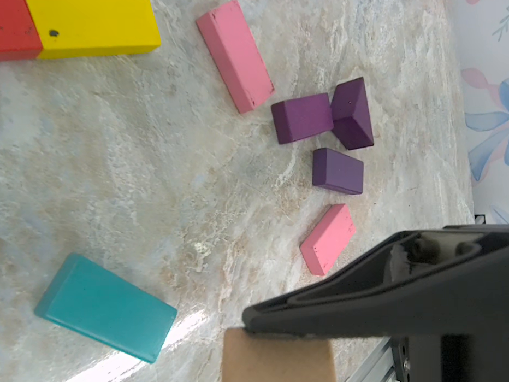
From where the picture was taken, the teal block @ x=90, y=302 is about 7 inches away.
Between the pink block @ x=224, y=27 and the purple block @ x=352, y=122, the distance is 5 inches.
